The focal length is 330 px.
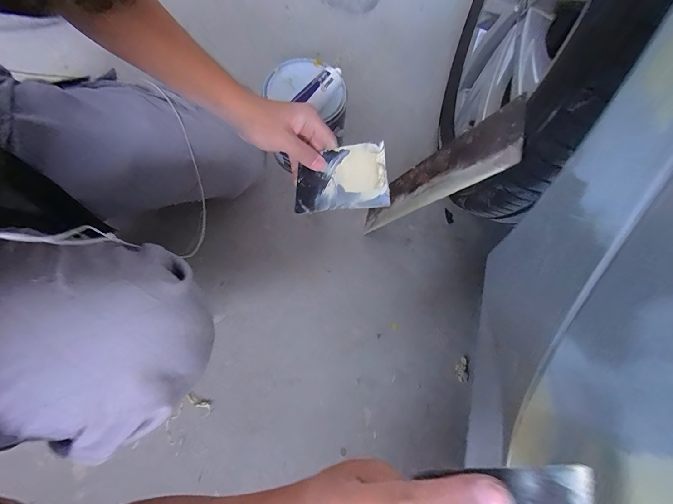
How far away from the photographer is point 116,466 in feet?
1.724

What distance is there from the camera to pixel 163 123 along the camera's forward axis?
1.609 ft

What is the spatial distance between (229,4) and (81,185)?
2.408 feet

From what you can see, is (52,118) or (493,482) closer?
(493,482)

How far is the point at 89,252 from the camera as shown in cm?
28.1

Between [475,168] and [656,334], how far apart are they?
28.0cm

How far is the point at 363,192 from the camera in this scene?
396 mm

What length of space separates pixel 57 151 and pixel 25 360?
1.028ft

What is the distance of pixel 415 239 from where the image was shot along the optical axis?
2.240ft

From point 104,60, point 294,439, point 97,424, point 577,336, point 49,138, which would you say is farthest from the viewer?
point 104,60

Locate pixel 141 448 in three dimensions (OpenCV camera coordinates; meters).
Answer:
(-0.313, 0.316, 0.536)

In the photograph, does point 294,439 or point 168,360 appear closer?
point 168,360

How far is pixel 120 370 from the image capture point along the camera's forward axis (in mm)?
228

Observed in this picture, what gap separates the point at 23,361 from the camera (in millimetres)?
217

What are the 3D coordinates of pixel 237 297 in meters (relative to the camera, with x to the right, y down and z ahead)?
(-0.188, 0.086, 0.634)

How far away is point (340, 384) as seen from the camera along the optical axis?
590 mm

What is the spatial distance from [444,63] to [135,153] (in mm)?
865

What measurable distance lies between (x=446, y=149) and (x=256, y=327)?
1.456 feet

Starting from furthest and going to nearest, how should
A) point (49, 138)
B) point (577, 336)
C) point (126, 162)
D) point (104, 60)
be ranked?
point (104, 60) > point (126, 162) > point (49, 138) > point (577, 336)

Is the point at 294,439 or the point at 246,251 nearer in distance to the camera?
the point at 294,439

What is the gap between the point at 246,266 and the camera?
649 millimetres

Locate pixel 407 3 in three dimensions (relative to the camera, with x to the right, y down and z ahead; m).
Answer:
(0.215, -0.754, 1.013)

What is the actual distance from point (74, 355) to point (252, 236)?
0.456 m
